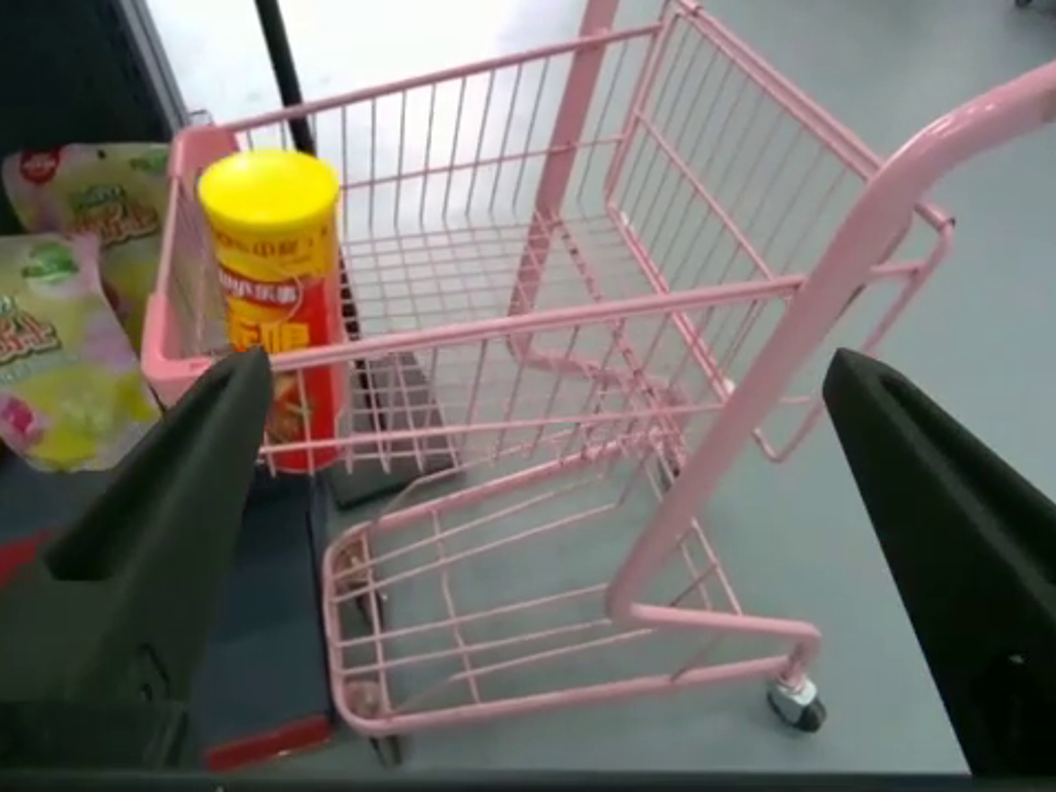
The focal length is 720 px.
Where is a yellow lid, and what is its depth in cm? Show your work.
Location: (269, 188)
Edges: (199, 190), (337, 190)
Size in pixels = 337 - 199 = 138 px
True size ~ 6.7 cm
Distance = focal length * true size / size in pixels = 720 * 6.7 / 138 = 35.0 cm
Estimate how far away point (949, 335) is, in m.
1.461
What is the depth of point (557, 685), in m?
1.004
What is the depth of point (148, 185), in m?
0.633
